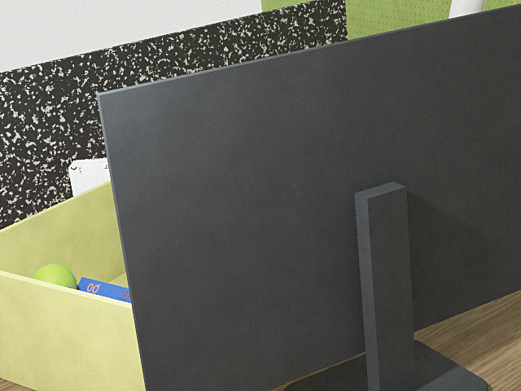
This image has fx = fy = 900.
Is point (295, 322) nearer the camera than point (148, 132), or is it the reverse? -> point (148, 132)
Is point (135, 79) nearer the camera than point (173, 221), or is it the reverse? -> point (173, 221)
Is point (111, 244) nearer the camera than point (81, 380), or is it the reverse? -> point (81, 380)
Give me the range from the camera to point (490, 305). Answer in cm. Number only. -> 133.6
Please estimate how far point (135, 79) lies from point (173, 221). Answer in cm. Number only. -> 118.1
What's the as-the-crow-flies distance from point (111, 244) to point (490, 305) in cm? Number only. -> 63.3
